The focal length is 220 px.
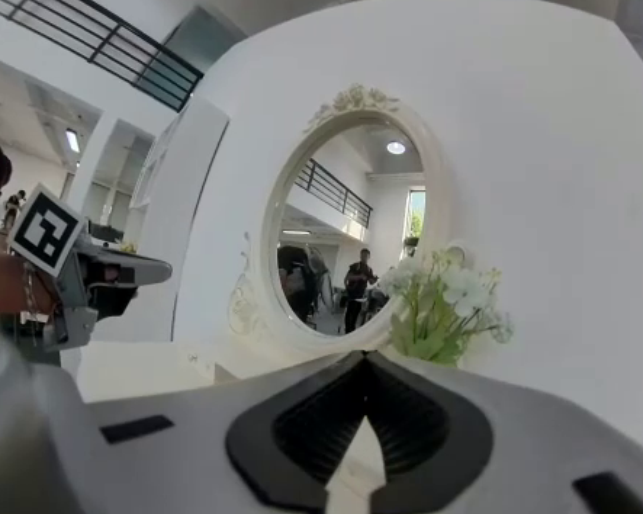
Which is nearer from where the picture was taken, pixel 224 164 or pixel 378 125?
pixel 378 125

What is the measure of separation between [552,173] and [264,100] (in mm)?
1198

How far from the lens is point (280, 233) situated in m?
0.666

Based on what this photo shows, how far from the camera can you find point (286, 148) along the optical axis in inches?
28.37

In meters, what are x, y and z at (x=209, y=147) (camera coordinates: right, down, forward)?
(-0.670, -0.619, 1.155)

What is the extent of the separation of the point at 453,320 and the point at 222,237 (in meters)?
0.870

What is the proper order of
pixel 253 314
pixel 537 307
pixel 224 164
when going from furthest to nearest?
pixel 224 164, pixel 253 314, pixel 537 307

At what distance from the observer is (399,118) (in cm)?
42.1

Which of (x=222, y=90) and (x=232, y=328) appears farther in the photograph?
(x=222, y=90)

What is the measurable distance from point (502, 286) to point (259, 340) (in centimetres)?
59.4

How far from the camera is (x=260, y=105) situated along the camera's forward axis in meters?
0.982

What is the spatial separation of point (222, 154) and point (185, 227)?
43.9cm

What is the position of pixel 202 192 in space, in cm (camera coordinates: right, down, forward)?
(-67.8, -35.0, 116.3)

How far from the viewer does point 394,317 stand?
11.20 inches

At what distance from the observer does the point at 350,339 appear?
41.4 centimetres

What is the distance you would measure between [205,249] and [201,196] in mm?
382

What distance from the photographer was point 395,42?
0.527 meters

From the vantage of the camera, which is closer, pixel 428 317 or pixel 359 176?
pixel 428 317

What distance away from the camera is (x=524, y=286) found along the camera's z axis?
0.863ft

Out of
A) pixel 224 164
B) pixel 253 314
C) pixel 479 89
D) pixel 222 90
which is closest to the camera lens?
pixel 479 89

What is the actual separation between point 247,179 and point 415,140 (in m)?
0.679

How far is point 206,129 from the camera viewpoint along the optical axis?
3.677 feet

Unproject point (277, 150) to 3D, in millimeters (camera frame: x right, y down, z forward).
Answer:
(-170, -387, 757)
